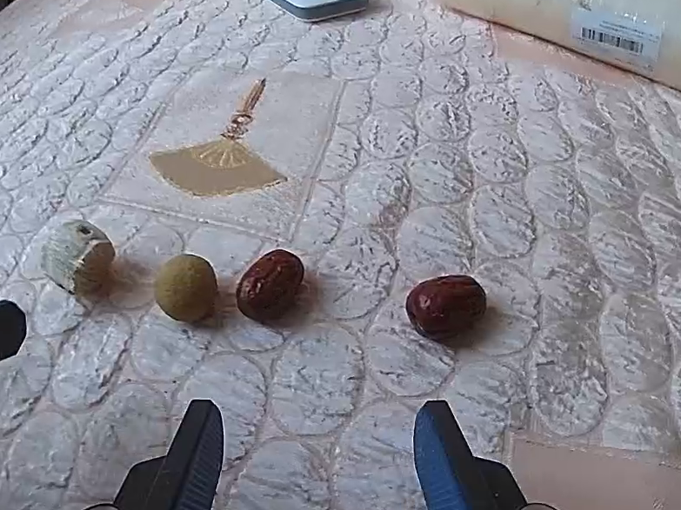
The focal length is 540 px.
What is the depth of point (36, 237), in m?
0.238
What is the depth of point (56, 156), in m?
0.278
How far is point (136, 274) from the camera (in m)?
0.216
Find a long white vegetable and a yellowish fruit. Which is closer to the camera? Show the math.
Long white vegetable: pixel (631, 18), depth ≈ 25.4 cm
Yellowish fruit: pixel (186, 285), depth ≈ 18.7 cm
Compare the depths: 18.7 < 25.4
Answer: yellowish fruit
